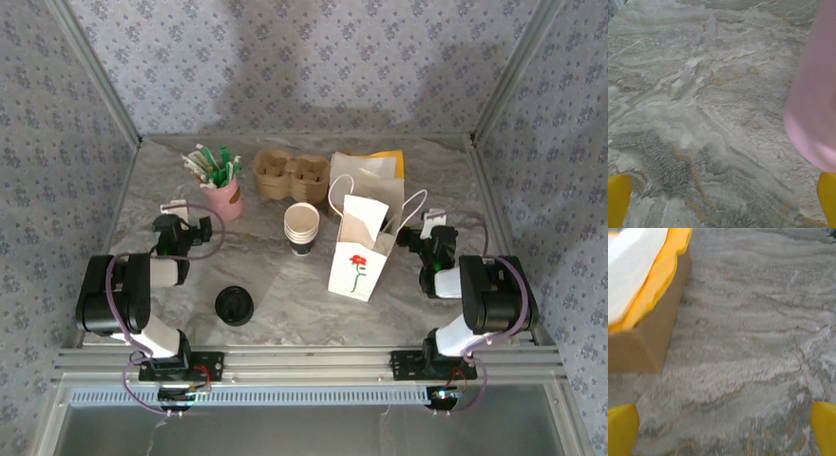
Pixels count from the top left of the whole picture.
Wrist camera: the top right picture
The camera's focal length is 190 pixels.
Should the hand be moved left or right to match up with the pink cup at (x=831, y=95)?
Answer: right
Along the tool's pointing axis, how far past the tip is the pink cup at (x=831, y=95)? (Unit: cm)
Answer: 3.0 centimeters
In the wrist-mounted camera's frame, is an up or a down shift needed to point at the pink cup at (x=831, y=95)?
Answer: up
